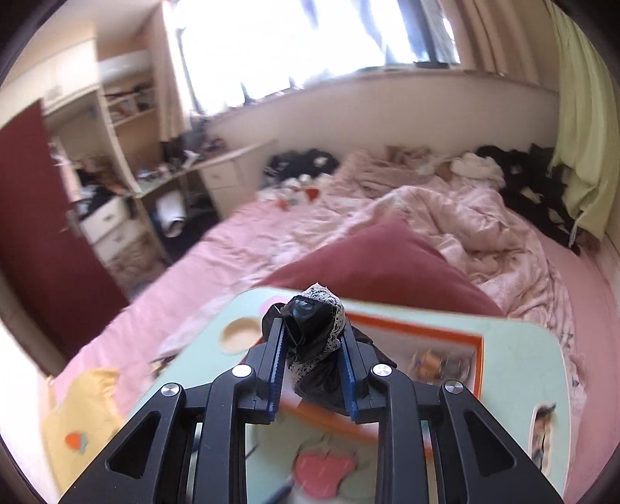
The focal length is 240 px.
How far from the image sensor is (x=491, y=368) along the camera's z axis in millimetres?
213

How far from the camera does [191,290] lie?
0.810 metres

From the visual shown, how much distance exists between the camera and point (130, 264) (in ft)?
4.929

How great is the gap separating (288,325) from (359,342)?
3.3 centimetres

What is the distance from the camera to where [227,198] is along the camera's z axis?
1478 mm

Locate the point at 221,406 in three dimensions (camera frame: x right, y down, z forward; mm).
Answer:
(-26, 42, 58)

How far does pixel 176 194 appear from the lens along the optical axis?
1.678 m

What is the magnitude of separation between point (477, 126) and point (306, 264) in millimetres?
1133

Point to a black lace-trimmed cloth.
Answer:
[314, 330]

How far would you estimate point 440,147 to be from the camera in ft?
3.270

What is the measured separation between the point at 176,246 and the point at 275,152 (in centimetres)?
97.9

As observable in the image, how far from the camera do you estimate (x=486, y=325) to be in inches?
10.56

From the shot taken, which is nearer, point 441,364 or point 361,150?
point 441,364

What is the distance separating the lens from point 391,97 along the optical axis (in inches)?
37.94

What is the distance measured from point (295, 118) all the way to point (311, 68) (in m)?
0.357

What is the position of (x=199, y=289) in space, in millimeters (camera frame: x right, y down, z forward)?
(-405, 95, 803)

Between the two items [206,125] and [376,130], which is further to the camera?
[206,125]

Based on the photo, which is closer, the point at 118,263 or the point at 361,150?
the point at 361,150

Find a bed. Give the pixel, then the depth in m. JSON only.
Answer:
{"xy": [240, 240], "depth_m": 1.005}
